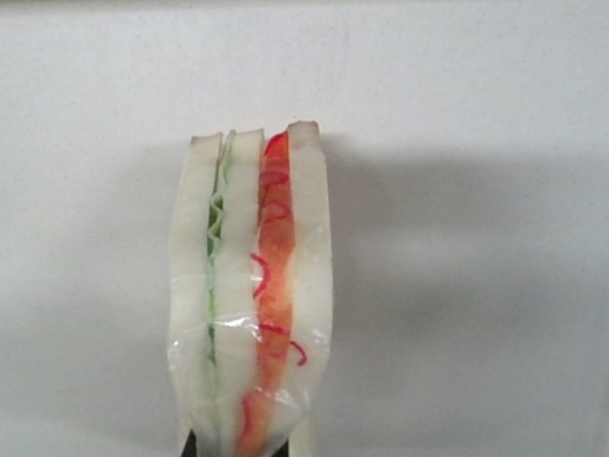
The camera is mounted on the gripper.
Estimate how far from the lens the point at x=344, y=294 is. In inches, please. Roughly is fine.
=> 10 in
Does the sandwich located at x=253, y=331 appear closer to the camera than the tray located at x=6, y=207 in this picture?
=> Yep
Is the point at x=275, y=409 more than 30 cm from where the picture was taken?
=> Nope
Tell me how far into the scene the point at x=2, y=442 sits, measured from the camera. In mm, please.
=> 263 mm
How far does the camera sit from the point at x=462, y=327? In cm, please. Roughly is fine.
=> 25 cm
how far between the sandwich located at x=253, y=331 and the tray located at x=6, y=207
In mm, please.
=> 159 mm
